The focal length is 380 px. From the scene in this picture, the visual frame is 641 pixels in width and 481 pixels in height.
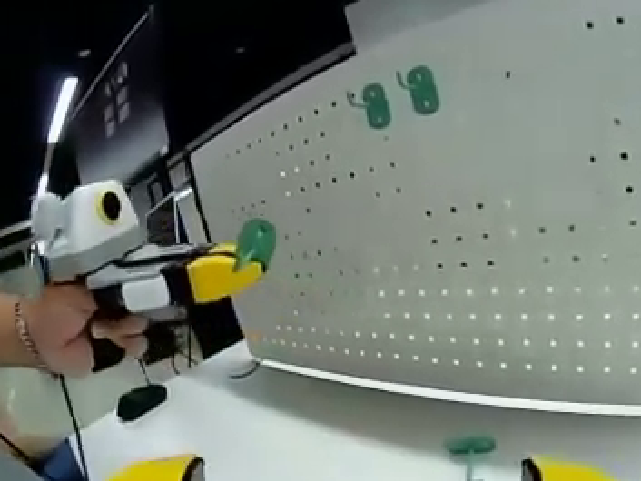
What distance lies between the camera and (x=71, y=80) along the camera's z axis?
2.54 meters

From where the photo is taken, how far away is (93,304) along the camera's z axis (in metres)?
0.25

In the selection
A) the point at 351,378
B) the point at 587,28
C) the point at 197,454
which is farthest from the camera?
the point at 351,378

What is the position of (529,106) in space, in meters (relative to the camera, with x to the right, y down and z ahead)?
(0.159, -0.110, 0.256)

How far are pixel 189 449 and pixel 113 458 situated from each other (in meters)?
0.13

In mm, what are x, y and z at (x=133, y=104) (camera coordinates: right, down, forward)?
(-434, -322, 777)

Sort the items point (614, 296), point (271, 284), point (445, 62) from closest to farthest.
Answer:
point (614, 296), point (445, 62), point (271, 284)

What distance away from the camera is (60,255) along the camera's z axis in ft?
0.79

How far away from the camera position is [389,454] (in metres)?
0.32

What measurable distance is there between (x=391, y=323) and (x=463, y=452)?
164 mm

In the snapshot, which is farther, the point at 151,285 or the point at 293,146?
the point at 293,146

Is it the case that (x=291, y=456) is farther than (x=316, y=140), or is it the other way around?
(x=316, y=140)

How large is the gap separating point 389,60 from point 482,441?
359 millimetres

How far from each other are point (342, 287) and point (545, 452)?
286 millimetres

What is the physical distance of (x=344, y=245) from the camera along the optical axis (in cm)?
42.8

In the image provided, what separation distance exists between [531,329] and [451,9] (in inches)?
117.54

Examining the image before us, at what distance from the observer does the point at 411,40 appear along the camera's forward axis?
1.009 feet

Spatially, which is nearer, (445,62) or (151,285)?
(151,285)

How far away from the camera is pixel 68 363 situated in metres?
0.26

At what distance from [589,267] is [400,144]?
0.20m

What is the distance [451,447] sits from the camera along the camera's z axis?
0.972ft

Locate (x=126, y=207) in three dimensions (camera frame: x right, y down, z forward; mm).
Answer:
(-160, -30, 287)

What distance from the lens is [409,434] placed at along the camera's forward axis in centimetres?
34.2
